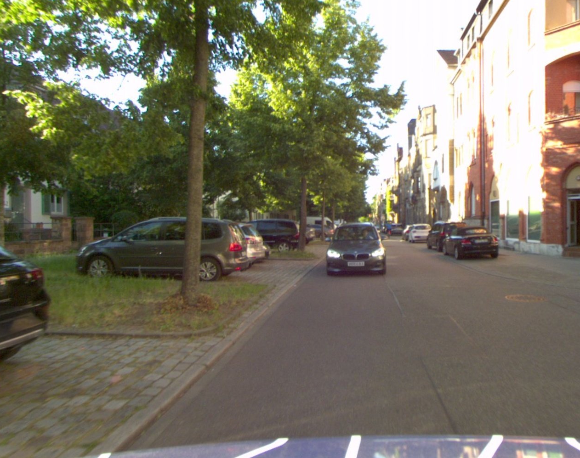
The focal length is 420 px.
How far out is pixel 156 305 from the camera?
8.57 metres

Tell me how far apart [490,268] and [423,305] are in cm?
747

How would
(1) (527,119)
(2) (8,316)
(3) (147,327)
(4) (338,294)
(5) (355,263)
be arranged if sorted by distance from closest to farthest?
(2) (8,316) < (3) (147,327) < (4) (338,294) < (5) (355,263) < (1) (527,119)

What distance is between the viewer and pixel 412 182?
61.6 meters

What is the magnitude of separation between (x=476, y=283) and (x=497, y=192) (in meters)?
13.9

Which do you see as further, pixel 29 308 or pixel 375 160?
pixel 375 160

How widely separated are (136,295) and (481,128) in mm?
22835

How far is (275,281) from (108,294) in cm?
433

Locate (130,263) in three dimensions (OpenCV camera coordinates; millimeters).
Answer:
(-3824, 850, 11278)

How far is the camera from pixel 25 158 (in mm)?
10337

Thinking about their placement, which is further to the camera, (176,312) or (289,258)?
(289,258)

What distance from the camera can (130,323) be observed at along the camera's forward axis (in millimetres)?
6988

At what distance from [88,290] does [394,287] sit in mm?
6847

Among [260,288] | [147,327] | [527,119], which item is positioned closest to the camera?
[147,327]

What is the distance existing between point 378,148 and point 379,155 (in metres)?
0.53

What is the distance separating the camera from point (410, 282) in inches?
442

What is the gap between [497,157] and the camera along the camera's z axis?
22.2 metres

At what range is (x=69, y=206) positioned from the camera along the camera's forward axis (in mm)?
25570

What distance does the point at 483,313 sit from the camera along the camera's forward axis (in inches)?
284

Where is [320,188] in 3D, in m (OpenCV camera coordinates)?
(2.45, -2.88, 29.80)

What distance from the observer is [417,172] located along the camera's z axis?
52.3 meters

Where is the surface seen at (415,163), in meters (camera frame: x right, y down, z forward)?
(19.29, -9.94, 60.65)
